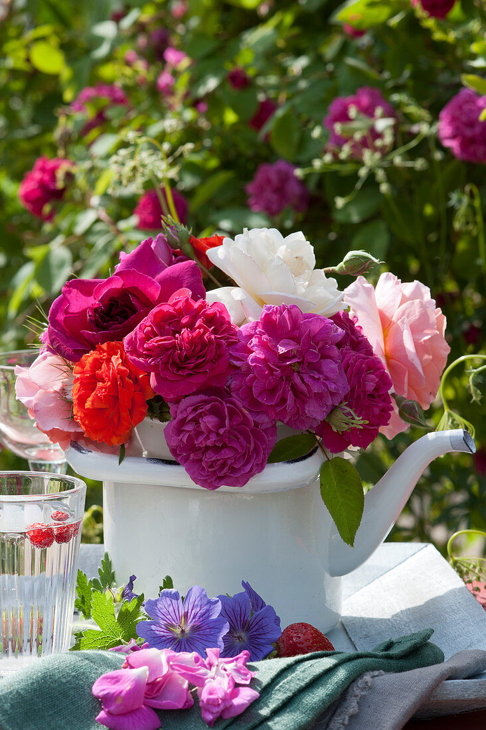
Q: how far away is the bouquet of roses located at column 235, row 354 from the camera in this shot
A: 67.8 cm
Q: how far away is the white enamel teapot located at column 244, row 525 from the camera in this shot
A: 70.8 cm
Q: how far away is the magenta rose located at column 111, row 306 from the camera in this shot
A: 70.4 cm
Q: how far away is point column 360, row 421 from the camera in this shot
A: 68.0 cm
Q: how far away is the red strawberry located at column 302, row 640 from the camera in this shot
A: 66.5 cm
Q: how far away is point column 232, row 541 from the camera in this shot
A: 70.9 cm
